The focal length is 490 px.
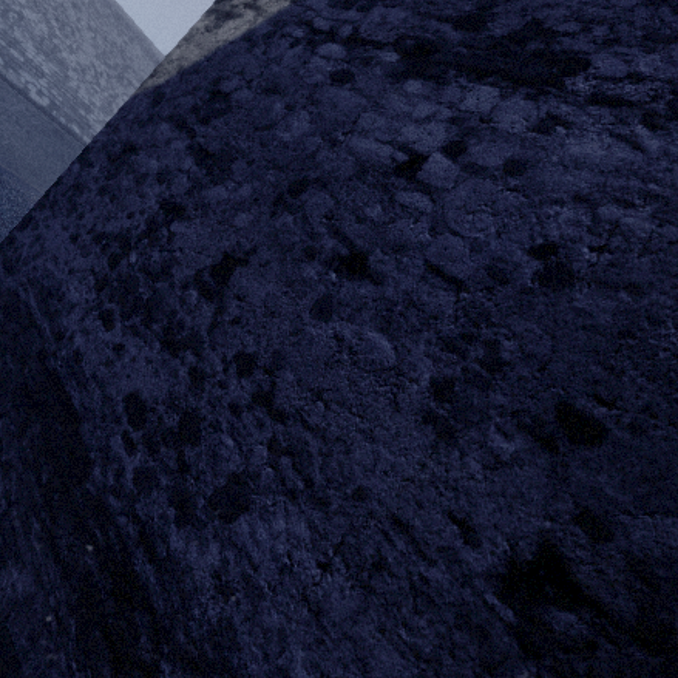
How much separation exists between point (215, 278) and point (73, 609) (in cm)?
203

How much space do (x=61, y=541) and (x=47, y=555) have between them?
0.12 m

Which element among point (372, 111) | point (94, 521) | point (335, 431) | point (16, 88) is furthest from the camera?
point (16, 88)

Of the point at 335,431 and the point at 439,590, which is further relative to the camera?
the point at 335,431

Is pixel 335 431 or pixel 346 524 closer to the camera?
pixel 346 524

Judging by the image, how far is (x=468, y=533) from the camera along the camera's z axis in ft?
6.25

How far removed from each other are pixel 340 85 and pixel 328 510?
2800 mm

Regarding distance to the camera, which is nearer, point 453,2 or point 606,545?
point 606,545

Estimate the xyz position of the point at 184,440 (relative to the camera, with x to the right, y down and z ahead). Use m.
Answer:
(-0.87, 0.57, 2.79)

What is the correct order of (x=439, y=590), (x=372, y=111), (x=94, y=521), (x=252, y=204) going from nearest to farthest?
1. (x=439, y=590)
2. (x=94, y=521)
3. (x=372, y=111)
4. (x=252, y=204)

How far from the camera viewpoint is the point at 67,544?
2.93 metres

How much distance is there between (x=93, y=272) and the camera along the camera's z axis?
398 centimetres

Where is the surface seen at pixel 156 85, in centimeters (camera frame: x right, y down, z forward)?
(-181, -253, 493)

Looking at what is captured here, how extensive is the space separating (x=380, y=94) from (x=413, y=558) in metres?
2.72

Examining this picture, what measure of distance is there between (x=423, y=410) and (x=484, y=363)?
1.08ft

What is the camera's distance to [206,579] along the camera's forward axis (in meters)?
2.39

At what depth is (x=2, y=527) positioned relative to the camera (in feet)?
10.8

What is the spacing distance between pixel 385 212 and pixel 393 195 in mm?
114

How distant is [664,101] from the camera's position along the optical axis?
2.18m

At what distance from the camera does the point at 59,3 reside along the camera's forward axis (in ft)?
72.4

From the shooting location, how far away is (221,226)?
3.40m

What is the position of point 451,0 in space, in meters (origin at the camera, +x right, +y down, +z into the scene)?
(0.74, -2.22, 3.22)

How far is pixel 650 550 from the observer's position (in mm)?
1619
